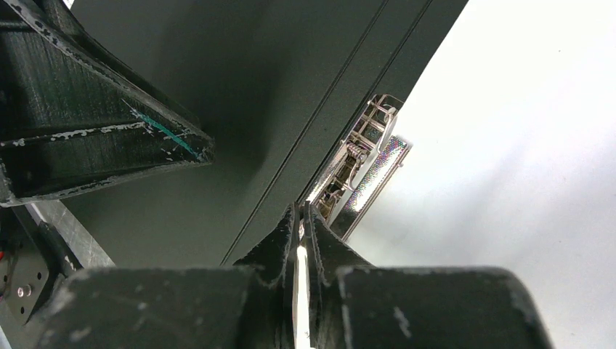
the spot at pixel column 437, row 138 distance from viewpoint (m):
0.144
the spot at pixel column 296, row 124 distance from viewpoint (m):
0.176
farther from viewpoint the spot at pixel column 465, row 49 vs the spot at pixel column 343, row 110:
spot at pixel column 343, row 110
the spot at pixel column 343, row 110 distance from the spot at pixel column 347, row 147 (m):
0.022
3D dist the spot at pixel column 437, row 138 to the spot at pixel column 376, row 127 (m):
0.029
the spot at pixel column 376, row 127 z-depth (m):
0.156
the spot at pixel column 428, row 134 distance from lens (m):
0.146
